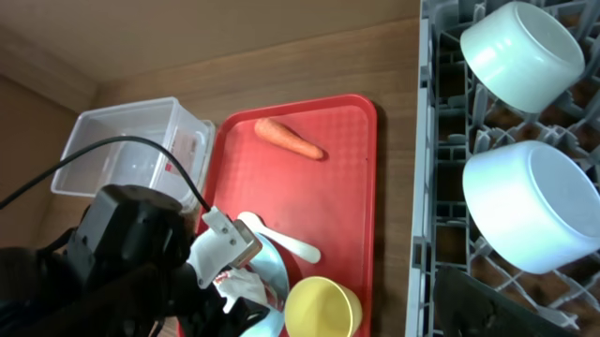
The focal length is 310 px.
1. Horizontal alignment with the red tray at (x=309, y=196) requires moving which way, left or right? Tell me briefly.
Right, judging by the image.
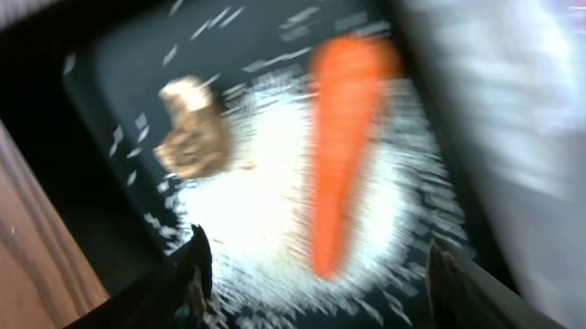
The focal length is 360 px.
2. Horizontal alignment with the carrot requires moving which way, left or right? Tell me briefly.
Right, judging by the image.
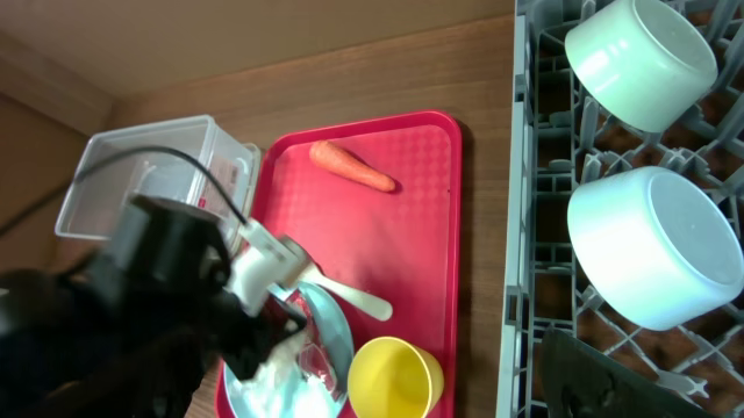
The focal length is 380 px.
3. Horizontal alignment with the red tray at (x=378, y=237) requires moving which way, left or right? Tell me briefly.
Right, judging by the image.
